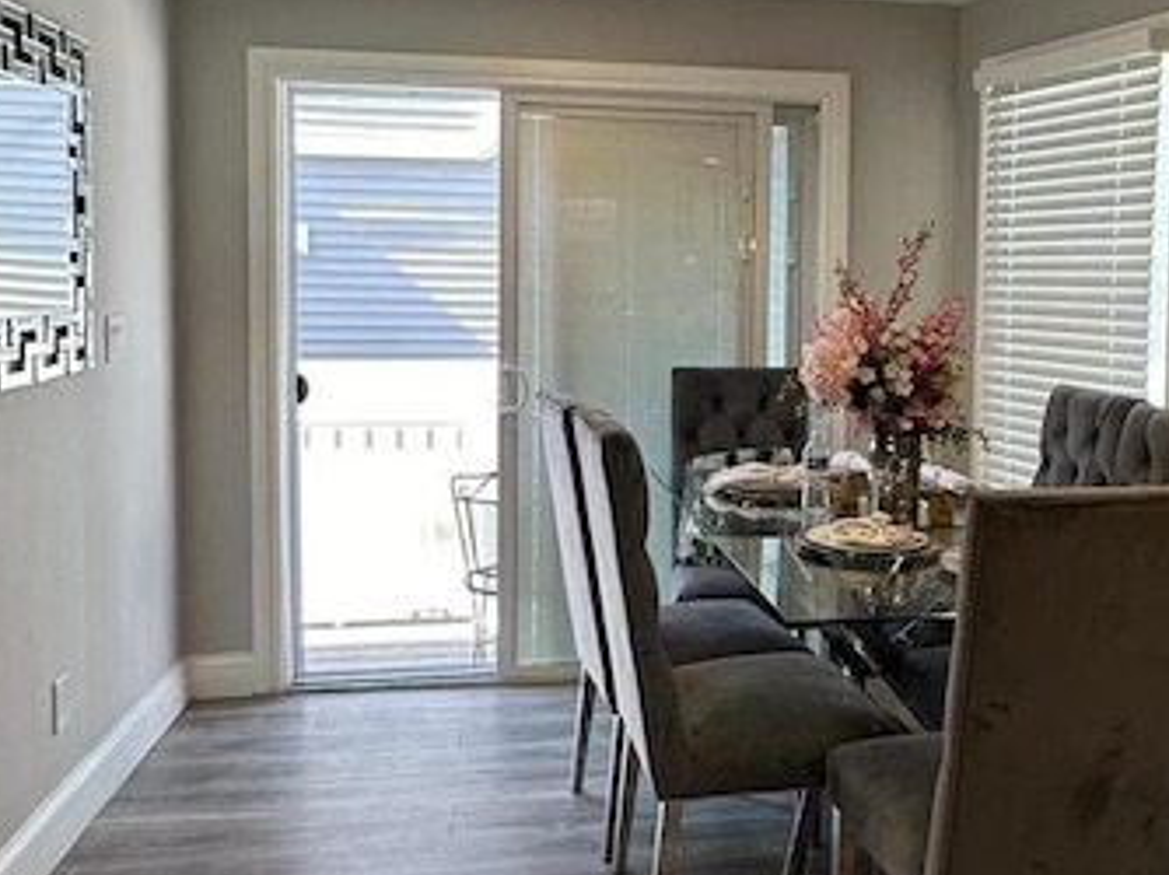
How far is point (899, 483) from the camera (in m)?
3.150
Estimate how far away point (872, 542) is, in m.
2.902
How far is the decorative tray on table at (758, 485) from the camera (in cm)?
350.0
